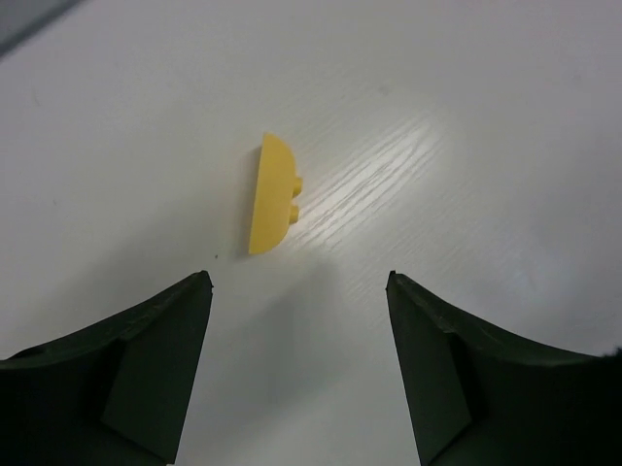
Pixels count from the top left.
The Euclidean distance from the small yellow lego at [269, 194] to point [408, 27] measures 13.8cm.
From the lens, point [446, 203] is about 23.2cm away.
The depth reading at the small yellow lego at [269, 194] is 18.8cm.
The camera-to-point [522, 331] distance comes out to 24.0cm.
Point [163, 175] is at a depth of 21.2cm.
